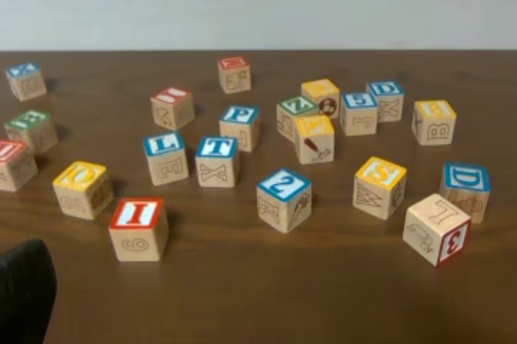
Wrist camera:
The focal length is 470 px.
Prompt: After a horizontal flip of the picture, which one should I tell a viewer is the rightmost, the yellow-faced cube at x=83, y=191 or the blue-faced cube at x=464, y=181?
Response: the yellow-faced cube

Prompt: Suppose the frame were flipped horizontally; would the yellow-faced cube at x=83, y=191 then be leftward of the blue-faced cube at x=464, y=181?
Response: no

